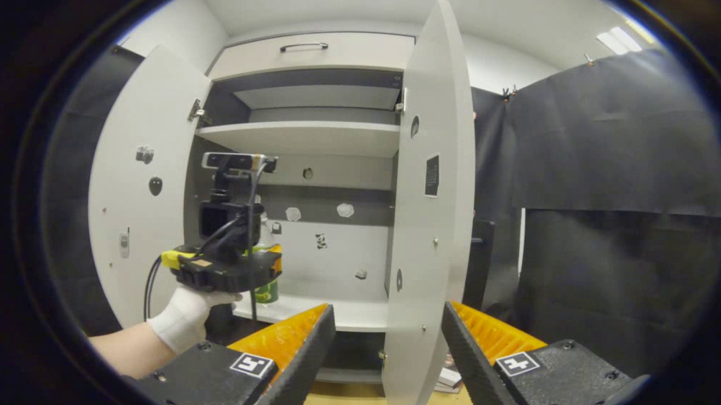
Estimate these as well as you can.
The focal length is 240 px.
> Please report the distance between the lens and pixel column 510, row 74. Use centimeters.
Approximately 95.6 cm.
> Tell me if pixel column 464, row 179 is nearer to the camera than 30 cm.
Yep.
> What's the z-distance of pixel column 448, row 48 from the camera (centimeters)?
About 15.9 cm from the camera.
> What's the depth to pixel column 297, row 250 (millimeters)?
Looks like 645 mm.
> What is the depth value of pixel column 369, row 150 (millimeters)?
It's about 590 mm away.
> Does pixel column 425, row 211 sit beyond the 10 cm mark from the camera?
Yep.
